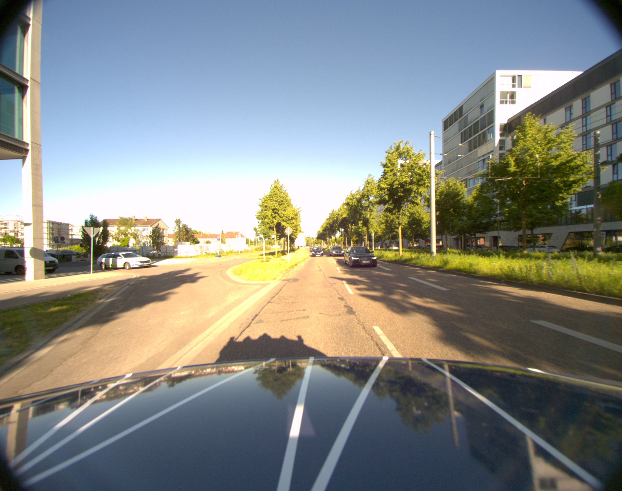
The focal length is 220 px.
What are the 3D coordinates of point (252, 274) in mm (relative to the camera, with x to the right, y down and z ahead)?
(-3408, 1505, 12524)

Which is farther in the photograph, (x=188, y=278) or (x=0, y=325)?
(x=188, y=278)

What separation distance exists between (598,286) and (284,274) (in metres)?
11.3

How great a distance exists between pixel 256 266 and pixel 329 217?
1347 inches

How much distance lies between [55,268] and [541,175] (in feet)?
124

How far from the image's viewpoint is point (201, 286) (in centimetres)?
969

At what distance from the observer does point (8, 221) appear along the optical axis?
80.0m

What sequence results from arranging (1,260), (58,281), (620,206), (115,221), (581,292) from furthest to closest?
(115,221)
(620,206)
(1,260)
(58,281)
(581,292)

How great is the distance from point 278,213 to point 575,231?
48302mm

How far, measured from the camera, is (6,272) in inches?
608

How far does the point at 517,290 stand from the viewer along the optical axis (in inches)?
282

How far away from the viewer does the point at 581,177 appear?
1756 centimetres

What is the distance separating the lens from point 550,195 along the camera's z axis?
56.5 feet

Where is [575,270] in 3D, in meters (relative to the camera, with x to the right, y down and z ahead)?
(7.93, 0.68, 6.57)

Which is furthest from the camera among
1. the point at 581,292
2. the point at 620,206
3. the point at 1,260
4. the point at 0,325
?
the point at 620,206

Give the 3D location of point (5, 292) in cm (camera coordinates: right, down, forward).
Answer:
(-1305, 190, 928)

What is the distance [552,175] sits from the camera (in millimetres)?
17127

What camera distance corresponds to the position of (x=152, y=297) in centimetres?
778

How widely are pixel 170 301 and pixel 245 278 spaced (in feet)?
13.9

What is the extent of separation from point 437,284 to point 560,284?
10.9ft

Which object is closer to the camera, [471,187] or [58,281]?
[58,281]

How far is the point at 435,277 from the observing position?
10.6 m

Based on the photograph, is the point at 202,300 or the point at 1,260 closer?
the point at 202,300
